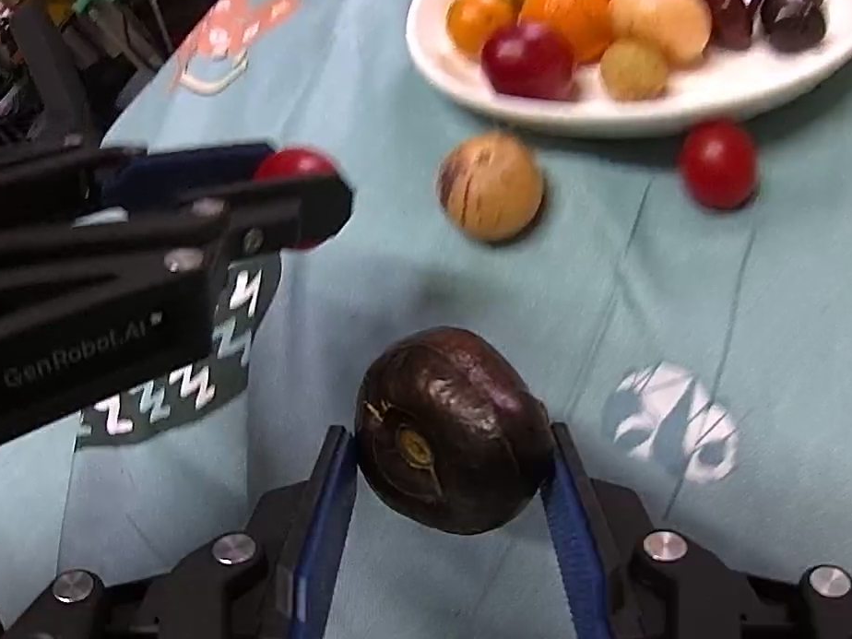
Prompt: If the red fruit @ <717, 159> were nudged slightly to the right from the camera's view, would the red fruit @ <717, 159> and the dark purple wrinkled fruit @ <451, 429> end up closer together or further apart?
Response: further apart

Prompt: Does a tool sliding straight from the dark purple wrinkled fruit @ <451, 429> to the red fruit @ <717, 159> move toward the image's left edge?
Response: no

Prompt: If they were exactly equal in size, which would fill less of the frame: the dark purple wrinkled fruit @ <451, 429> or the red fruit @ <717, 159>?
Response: the red fruit

